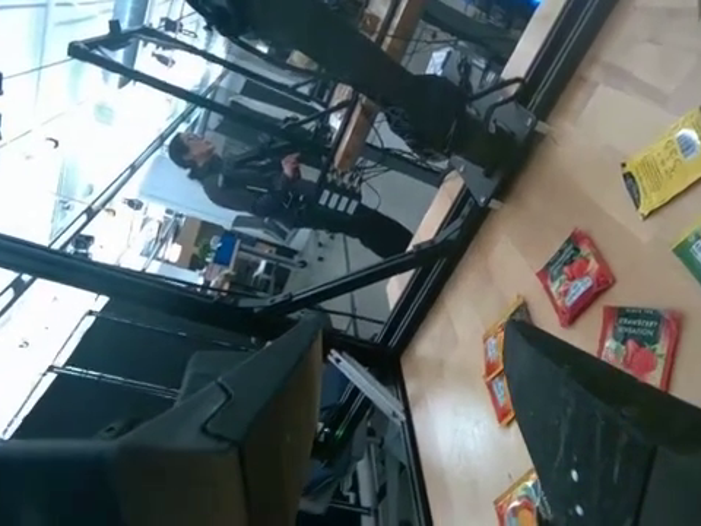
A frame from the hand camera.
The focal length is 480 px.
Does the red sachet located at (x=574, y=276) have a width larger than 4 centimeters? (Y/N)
Y

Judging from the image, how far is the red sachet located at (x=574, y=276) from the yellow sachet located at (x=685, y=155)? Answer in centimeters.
13.3

